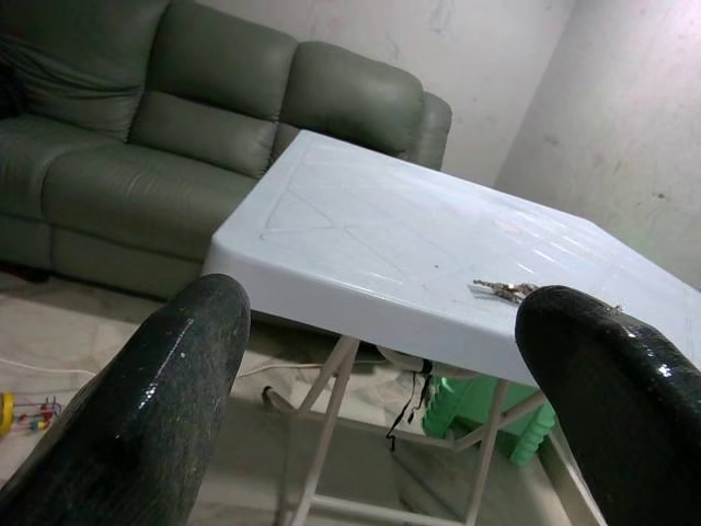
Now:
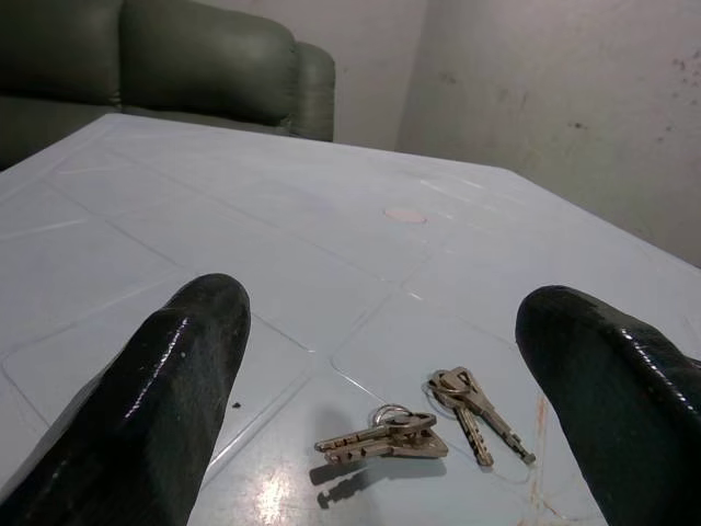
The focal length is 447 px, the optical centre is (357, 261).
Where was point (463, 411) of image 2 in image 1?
hidden
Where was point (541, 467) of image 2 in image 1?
hidden
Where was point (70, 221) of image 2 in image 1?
[325, 186]
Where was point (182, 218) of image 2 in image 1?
[377, 197]
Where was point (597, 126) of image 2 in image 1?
[677, 199]
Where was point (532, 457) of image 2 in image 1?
hidden
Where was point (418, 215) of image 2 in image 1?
[516, 229]
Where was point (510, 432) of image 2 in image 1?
hidden
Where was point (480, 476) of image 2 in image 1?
hidden
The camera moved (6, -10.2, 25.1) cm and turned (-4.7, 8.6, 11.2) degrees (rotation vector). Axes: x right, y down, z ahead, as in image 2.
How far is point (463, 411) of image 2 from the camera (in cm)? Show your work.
Match in image 1: hidden, so can't triangulate
Depth ≈ 21.9 cm
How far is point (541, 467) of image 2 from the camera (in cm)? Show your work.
Match in image 1: hidden, so can't triangulate
Depth ≈ 19.5 cm
